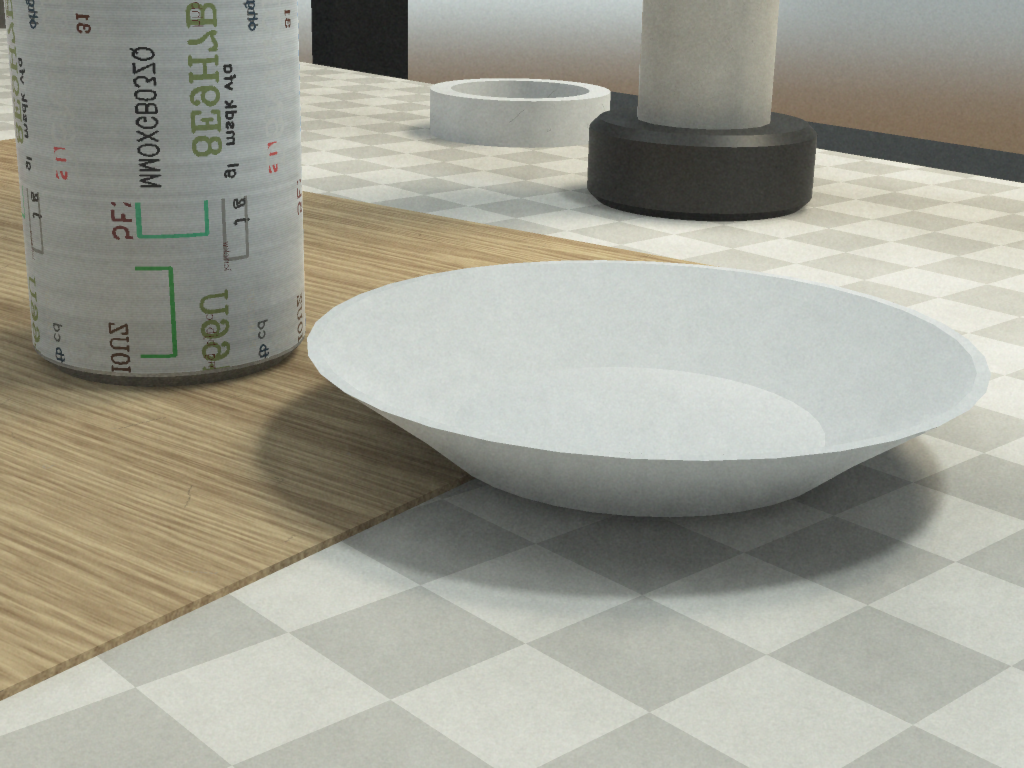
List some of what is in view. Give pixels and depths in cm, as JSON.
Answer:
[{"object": "plate", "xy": [647, 379], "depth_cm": 38.3}]

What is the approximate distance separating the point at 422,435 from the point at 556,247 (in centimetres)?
25.2

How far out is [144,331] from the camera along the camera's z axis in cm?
37.3

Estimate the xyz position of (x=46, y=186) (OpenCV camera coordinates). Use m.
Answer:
(-0.117, -0.049, 0.369)

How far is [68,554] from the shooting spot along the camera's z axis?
0.936 ft

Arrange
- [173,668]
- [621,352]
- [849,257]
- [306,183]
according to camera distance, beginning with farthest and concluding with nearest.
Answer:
[306,183], [849,257], [621,352], [173,668]

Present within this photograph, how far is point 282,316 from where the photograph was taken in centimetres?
39.4

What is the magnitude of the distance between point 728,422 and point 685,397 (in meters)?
0.020

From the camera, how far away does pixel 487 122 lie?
30.12 inches

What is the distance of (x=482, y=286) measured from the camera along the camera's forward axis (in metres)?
0.402

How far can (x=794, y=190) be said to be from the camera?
0.609 metres

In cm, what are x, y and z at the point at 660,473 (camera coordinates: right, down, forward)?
(2.8, 1.7, 28.0)

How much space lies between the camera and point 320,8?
6.878 feet

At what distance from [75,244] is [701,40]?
311mm

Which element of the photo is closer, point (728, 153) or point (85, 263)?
point (85, 263)

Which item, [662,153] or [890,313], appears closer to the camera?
[890,313]

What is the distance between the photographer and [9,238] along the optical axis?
0.538 meters

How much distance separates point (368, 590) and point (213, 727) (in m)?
0.053
